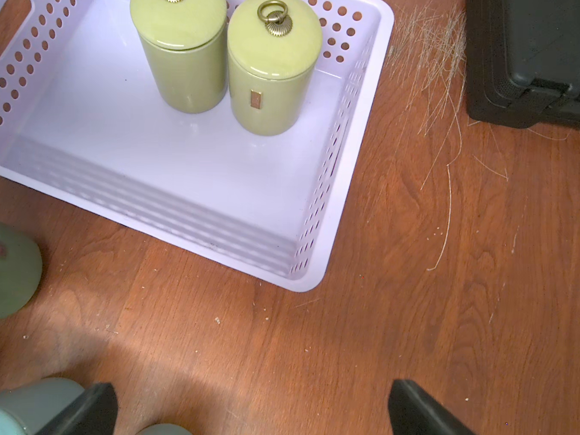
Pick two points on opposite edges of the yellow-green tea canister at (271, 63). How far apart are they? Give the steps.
Physical size ~ 7.0 cm
Opposite edges: (228, 63), (314, 63)
Apparent size = 314 - 228 = 86 px
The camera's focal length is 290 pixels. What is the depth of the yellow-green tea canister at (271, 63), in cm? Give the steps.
Depth = focal length * physical size / apparent size = 290 * 7.0 / 86 = 23.6 cm
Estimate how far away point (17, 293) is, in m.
0.24
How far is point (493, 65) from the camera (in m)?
0.29
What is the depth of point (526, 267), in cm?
29.0
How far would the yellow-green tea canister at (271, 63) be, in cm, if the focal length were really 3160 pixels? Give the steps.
Depth = focal length * physical size / apparent size = 3160 * 7.0 / 86 = 257.2 cm
